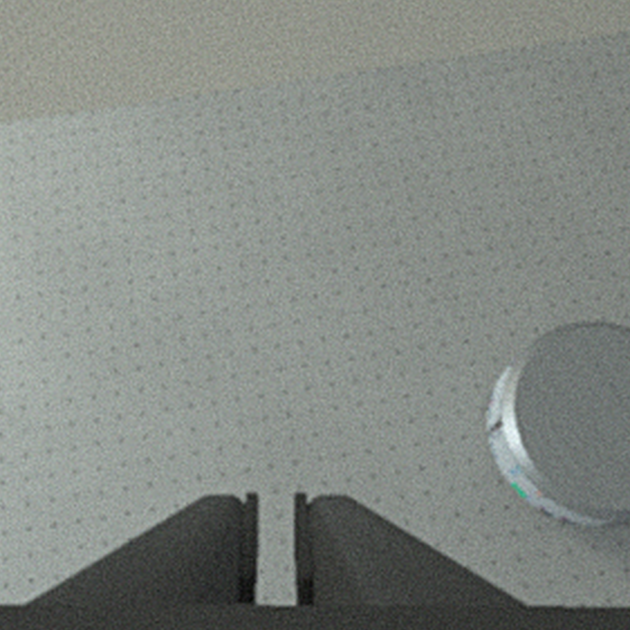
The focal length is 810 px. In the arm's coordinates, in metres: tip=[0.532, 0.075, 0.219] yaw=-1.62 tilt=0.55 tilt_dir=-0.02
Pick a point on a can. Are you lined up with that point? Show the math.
Can: pixel (597, 424)
Where the gripper would land: (288, 570)
Offset right in the picture ≈ 0.128 m
Offset up in the picture ≈ 0.056 m
Picture right, in the arm's axes = (cos(yaw), sin(yaw)) = (cos(-1.62), sin(-1.62)) = (-0.049, -0.999)
Picture up, in the arm's axes = (-sin(yaw), cos(yaw)) = (0.999, -0.049)
Move = offset right * picture right + offset up * picture up = 0.128 * (-0.049, -0.999) + 0.056 * (0.999, -0.049) = (0.050, -0.131) m
Goal = tip + move = (0.532, 0.075) + (0.050, -0.131) = (0.582, -0.056) m
Distance to move = sqrt(0.050^2 + (-0.131)^2) = 0.140 m
Lined up (within 0.02 m)? 0.140 >= 0.02, so no
